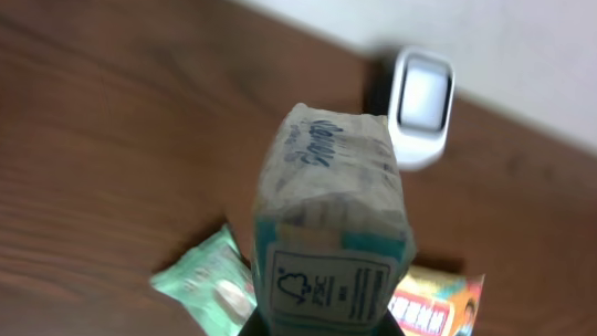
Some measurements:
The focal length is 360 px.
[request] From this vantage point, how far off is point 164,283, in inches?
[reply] 12.6 inches.
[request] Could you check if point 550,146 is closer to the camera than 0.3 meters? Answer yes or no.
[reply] No.
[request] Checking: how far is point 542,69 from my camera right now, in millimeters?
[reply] 466 millimeters.
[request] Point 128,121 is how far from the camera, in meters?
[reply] 0.356 meters.
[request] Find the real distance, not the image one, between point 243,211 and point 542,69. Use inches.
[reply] 17.0 inches.
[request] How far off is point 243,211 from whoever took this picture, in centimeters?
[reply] 37.9 centimeters.
